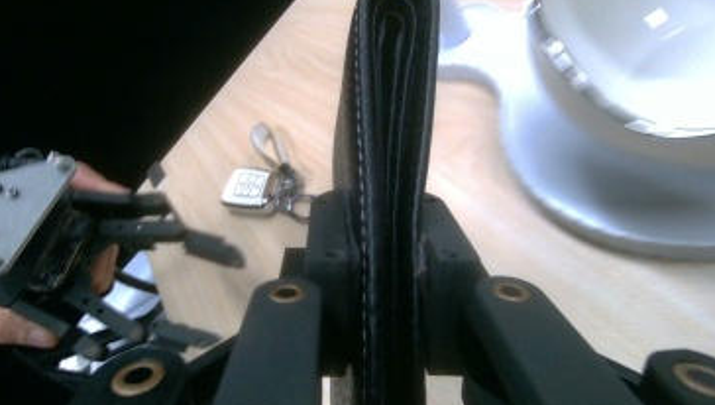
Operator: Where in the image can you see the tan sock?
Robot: I can't answer that: there isn't a tan sock in the photo.
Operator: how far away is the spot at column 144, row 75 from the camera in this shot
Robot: 54.5 cm
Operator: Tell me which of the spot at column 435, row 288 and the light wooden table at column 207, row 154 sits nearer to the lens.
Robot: The spot at column 435, row 288
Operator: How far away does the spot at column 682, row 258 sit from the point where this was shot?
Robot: 18.7 cm
